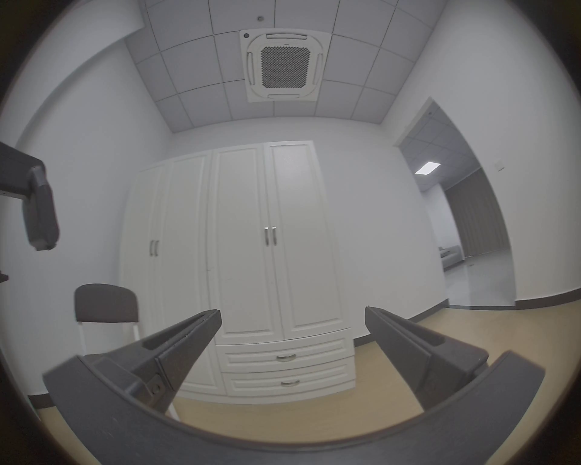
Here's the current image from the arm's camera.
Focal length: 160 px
Compute the depth of point (x=262, y=350) in camera coordinates. I need it in cm. Just the number.

73.9

please estimate depth for point (x=265, y=354)
I need it in cm. Just the number.

73.2

Would you say point (x=423, y=272) or point (x=223, y=201) is farther from the camera?

point (x=423, y=272)

